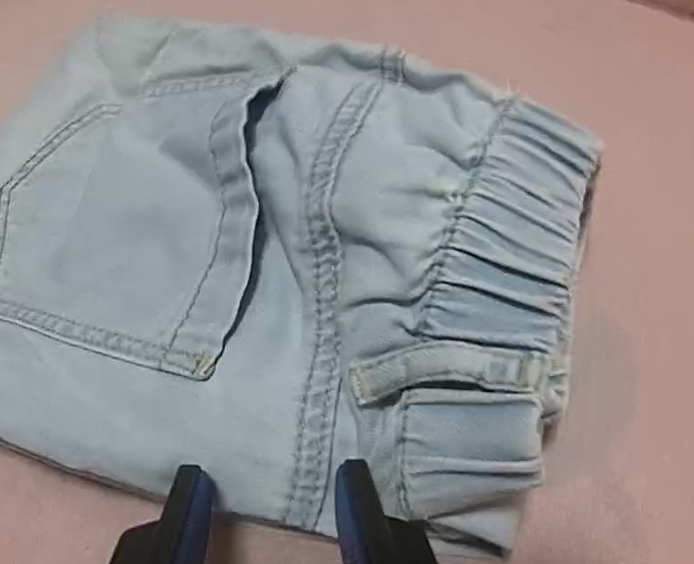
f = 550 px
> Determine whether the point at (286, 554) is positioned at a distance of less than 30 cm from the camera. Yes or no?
Yes.
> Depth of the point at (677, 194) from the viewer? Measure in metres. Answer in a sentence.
From the lens, the point at (677, 194) is about 0.213 m away.
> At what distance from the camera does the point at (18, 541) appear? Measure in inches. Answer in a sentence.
Looking through the camera, the point at (18, 541) is about 4.6 in away.
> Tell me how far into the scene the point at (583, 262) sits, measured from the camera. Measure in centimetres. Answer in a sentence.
The z-distance from the camera to the point at (583, 262) is 18.3 cm.
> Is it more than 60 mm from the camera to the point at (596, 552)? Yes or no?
Yes.
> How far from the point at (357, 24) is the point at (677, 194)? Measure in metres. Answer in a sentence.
A string stretched from the point at (677, 194) to the point at (357, 24) would measure 0.217 m.
